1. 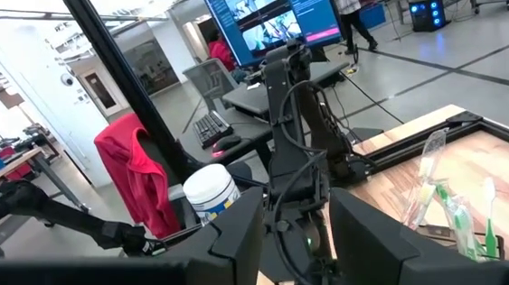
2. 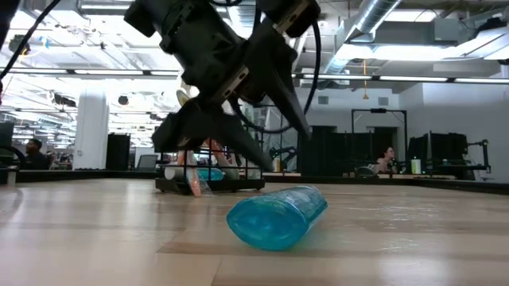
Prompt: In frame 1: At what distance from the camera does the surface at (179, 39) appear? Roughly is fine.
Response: 5.2 m

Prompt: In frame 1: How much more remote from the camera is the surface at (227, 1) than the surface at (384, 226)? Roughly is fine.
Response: 1.3 m

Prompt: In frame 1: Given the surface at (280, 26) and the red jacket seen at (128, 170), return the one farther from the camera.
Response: the red jacket seen at (128, 170)

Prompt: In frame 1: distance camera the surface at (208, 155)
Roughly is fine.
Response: 1.2 m

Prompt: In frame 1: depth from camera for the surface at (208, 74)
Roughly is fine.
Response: 2.9 m

